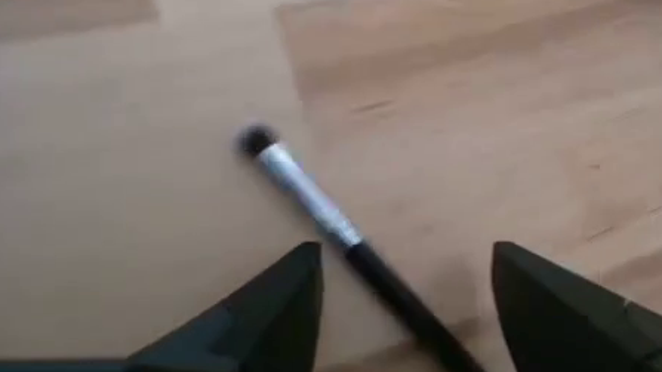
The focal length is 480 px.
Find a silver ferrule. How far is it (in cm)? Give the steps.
Location: (276, 159)
Edges: (266, 149), (351, 246)
Size in the image = √((351 − 266)² + (246 − 149)²) = 129 px
True size ≈ 3.1 cm
Depth = focal length × true size / size in the image = 480 × 3.1 / 129 = 11.5 cm
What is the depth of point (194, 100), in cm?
11.7
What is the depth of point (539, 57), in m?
0.146
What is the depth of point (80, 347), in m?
0.097
